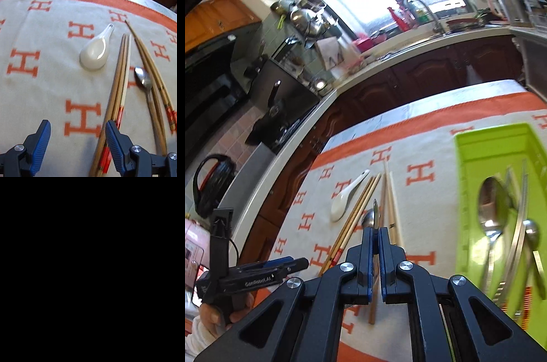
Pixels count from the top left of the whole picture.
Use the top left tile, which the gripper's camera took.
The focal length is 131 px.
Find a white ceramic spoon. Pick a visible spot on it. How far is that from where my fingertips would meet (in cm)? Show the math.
Where the fingertips would meet: at (75, 124), depth ≈ 13.1 cm
White ceramic spoon: at (95, 52), depth ≈ 18.3 cm
Forward = object depth - fingertip depth = 18.3 - 13.1 = 5.2 cm
Right of the fingertips ≈ 2.8 cm
Down from the fingertips ≈ -8.9 cm
Distance = √(forward² + right² + down²) = √(5.2² + 2.8² + (-8.9)²) = 10.7 cm
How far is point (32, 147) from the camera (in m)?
0.08
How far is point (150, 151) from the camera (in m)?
0.15
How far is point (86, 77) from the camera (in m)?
0.18
